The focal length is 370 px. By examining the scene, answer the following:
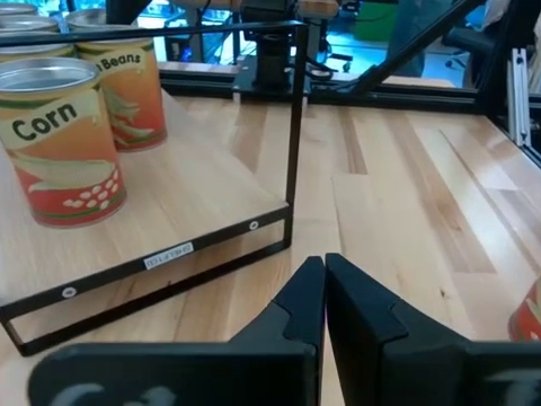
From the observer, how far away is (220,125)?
0.52 metres

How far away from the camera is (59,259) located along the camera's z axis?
239mm

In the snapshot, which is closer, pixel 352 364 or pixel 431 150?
pixel 352 364

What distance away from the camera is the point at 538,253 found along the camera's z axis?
32.3 centimetres

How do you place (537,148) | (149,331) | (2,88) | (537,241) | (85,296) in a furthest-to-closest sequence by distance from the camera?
(537,148) > (537,241) > (85,296) > (149,331) > (2,88)

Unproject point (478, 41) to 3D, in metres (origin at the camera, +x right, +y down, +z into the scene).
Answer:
(1.314, -1.023, 2.236)

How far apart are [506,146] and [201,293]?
1.549 ft

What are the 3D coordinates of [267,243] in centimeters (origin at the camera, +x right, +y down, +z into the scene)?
(-0.2, 3.5, 32.3)

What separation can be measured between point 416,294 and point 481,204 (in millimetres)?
168

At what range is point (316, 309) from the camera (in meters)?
0.07

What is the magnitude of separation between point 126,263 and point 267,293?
103 millimetres

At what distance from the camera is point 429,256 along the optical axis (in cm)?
31.7

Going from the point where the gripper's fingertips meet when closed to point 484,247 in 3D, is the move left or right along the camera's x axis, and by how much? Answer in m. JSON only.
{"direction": "right", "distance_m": 0.183}

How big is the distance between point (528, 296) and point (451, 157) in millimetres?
266

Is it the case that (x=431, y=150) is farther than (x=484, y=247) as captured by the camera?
Yes

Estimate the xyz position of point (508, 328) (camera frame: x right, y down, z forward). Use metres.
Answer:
(0.174, 0.092, 0.256)

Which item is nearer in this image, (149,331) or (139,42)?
(149,331)

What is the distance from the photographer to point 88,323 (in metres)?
0.25

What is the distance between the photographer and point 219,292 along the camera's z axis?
279 mm

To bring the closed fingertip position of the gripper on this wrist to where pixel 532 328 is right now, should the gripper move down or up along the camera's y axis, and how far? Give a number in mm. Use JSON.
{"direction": "down", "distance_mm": 63}

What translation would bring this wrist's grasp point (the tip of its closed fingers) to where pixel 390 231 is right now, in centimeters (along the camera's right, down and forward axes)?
(9.9, 0.7, 23.5)

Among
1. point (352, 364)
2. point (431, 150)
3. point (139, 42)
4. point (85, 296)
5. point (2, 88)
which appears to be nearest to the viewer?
point (352, 364)

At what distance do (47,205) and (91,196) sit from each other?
2.7 centimetres

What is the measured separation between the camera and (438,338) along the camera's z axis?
5.7 cm

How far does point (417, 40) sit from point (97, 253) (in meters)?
0.52

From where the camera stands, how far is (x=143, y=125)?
13.46 inches

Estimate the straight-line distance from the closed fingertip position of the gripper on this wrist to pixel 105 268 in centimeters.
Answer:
17.4
